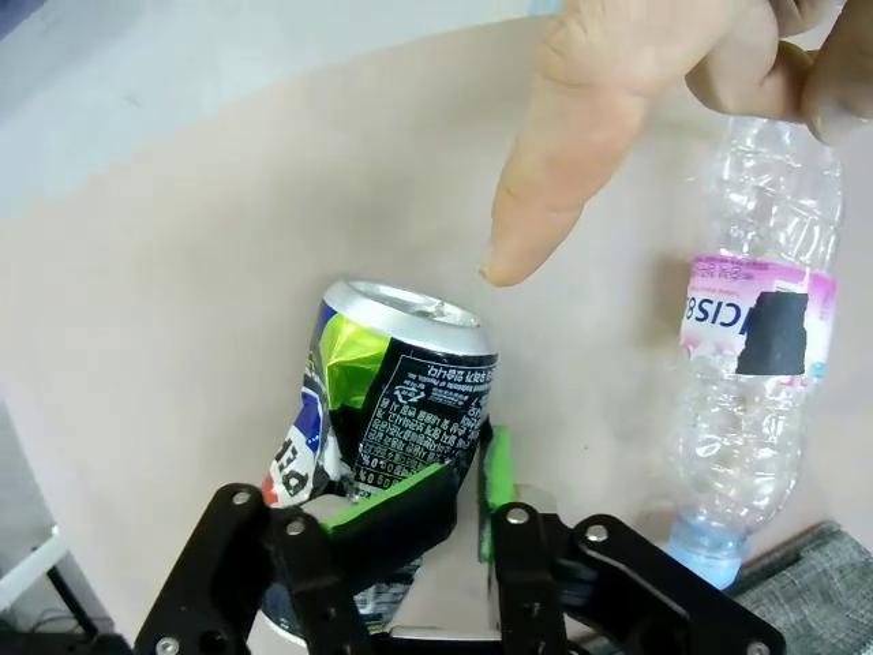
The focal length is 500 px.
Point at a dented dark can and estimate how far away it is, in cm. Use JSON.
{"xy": [401, 365], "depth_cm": 12.3}
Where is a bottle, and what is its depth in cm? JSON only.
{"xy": [761, 289], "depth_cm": 12.6}
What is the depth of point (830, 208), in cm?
12.3
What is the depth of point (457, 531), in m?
0.180
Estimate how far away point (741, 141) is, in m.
0.138
